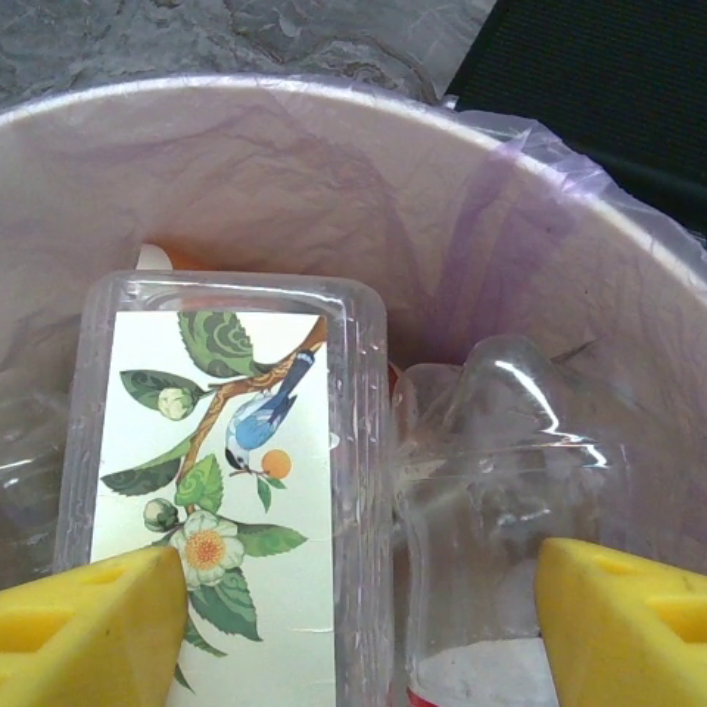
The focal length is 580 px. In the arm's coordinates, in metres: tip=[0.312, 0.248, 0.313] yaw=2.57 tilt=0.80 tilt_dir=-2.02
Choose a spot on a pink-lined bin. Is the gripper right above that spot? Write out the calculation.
Pink-lined bin: pixel (324, 111)
Spot straight below the gripper: (360, 571)
Error right in the image ≈ -0.006 m
Error up in the image ≈ 0.094 m
Image right, in the arm's axes = (cos(yaw), sin(yaw)) = (cos(2.57), sin(2.57)) = (-0.841, 0.541)
Image up, in the arm's axes = (-sin(yaw), cos(yaw)) = (-0.541, -0.841)
Move = error right × image right + error up × image up = -0.006 × (-0.841, 0.541) + 0.094 × (-0.541, -0.841) = (-0.046, -0.082) m
New position = tip + move = (0.312, 0.248) + (-0.046, -0.082) = (0.266, 0.166) m
Distance to move = √((-0.046)² + (-0.082)²) = 0.094 m
Lined up (within 0.02 m)? 0.094 ≥ 0.02, so no
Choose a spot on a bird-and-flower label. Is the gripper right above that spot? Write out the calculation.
Bird-and-flower label: pixel (234, 486)
Spot straight below the gripper: (360, 571)
Error right in the image ≈ -0.019 m
Error up in the image ≈ 0.014 m
Image right, in the arm's axes = (cos(yaw), sin(yaw)) = (cos(2.57), sin(2.57)) = (-0.841, 0.541)
Image up, in the arm's axes = (-sin(yaw), cos(yaw)) = (-0.541, -0.841)
Move = error right × image right + error up × image up = -0.019 × (-0.841, 0.541) + 0.014 × (-0.541, -0.841) = (0.008, -0.022) m
New position = tip + move = (0.312, 0.248) + (0.008, -0.022) = (0.320, 0.226) m
Distance to move = √(0.008² + (-0.022)²) = 0.023 m
Lined up (within 0.02 m)? 0.023 ≥ 0.02, so no
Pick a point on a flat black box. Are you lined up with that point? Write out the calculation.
Flat black box: pixel (647, 89)
Spot straight below the gripper: (360, 571)
Error right in the image ≈ 0.170 m
Error up in the image ≈ 0.291 m
Image right, in the arm's axes = (cos(yaw), sin(yaw)) = (cos(2.57), sin(2.57)) = (-0.841, 0.541)
Image up, in the arm's axes = (-sin(yaw), cos(yaw)) = (-0.541, -0.841)
Move = error right × image right + error up × image up = 0.170 × (-0.841, 0.541) + 0.291 × (-0.541, -0.841) = (-0.300, -0.153) m
New position = tip + move = (0.312, 0.248) + (-0.300, -0.153) = (0.012, 0.095) m
Distance to move = √((-0.300)² + (-0.153)²) = 0.337 m
Lined up (within 0.02 m)? 0.337 ≥ 0.02, so no
